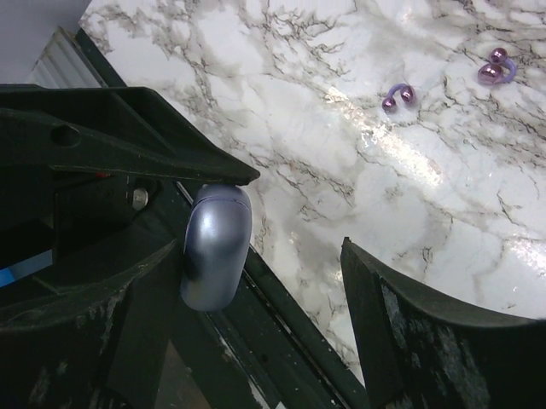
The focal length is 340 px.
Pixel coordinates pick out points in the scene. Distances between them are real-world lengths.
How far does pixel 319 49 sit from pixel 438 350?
13.76 inches

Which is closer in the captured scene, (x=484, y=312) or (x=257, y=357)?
(x=484, y=312)

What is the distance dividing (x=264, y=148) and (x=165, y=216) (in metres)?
0.156

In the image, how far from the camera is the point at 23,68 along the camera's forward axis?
583 mm

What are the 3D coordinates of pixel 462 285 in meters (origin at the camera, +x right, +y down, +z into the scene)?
(0.155, 0.066, 0.274)

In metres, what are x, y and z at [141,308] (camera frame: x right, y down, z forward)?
(-0.041, 0.032, 0.102)

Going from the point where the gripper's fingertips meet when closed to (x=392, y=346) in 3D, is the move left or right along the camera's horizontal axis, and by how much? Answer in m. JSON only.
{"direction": "right", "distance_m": 0.037}

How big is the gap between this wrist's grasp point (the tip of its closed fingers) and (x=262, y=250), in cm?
21.1

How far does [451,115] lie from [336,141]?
0.104 meters

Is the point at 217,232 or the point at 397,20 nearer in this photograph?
the point at 217,232

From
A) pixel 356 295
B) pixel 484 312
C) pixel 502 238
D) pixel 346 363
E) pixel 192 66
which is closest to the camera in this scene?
pixel 484 312

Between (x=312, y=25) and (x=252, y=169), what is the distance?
10.73 inches

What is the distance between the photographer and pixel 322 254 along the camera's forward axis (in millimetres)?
329

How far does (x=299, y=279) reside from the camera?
13.27 inches

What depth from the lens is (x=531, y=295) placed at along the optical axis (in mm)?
254

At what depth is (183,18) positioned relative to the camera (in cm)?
44.5

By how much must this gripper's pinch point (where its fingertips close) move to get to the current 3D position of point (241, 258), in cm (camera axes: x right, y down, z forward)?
(-0.9, 0.4, 0.3)

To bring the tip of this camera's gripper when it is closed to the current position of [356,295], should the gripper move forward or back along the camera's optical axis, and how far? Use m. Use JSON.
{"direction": "back", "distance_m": 0.023}

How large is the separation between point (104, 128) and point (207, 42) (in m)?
0.313

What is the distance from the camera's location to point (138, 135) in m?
0.153

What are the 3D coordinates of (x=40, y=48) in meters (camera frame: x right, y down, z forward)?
(-0.406, -0.274, 0.573)

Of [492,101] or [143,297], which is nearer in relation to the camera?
[143,297]

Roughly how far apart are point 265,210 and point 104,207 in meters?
0.192

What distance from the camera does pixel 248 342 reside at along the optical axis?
355 millimetres

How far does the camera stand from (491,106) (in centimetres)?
27.8

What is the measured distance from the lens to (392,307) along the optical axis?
0.087 meters

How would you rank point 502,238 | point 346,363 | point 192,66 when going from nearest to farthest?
point 502,238 < point 346,363 < point 192,66
